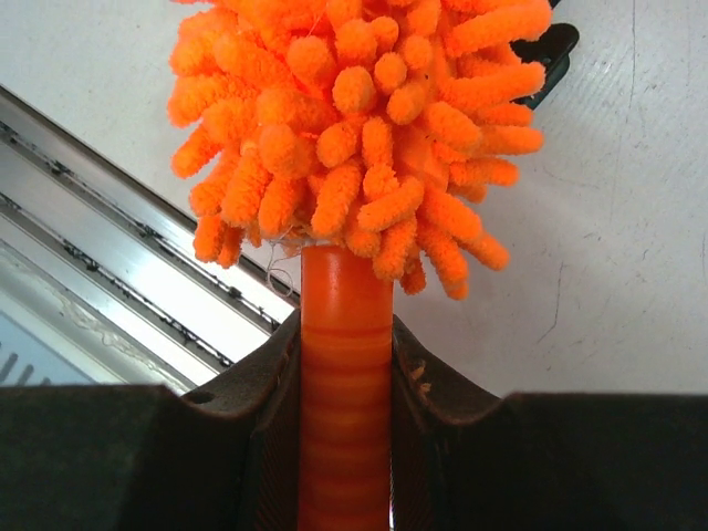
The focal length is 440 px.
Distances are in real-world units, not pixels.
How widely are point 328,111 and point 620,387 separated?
182 mm

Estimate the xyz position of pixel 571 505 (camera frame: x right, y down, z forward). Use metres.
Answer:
(0.015, 0.016, 0.030)

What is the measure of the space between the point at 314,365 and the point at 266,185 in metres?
0.047

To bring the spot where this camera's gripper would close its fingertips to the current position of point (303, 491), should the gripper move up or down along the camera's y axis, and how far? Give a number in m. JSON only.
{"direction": "down", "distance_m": 0.039}

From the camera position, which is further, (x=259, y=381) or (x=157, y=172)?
(x=157, y=172)

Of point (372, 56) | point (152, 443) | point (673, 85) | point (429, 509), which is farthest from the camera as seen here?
point (673, 85)

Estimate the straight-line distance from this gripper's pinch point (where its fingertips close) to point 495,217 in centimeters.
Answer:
9.2

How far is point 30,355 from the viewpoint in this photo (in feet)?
0.719

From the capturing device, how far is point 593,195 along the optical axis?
19.5cm

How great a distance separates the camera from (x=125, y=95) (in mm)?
216

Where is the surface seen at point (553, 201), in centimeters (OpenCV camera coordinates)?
(9.1, -3.1, 19.7)

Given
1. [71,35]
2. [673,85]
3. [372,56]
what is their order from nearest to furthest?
[372,56] → [673,85] → [71,35]

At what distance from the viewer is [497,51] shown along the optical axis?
0.105 m

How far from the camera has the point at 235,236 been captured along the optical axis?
0.104 metres

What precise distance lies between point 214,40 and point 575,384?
0.193 meters

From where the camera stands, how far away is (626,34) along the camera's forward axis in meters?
0.194

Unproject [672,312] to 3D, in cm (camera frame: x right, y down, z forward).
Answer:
(14.1, 1.9, 19.2)

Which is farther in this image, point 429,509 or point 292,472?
point 292,472

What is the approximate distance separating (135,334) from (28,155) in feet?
0.361

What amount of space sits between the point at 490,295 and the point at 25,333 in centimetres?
23.0

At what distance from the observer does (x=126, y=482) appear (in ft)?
0.111

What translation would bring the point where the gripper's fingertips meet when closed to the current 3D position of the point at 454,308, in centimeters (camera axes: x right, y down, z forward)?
(4.8, 0.0, 5.1)

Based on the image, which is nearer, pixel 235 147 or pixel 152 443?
pixel 152 443

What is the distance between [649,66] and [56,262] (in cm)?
29.5

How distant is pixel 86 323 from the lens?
0.709ft

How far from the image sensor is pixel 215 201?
0.099m

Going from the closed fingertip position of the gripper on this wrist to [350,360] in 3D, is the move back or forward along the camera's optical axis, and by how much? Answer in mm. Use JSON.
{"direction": "back", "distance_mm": 40}
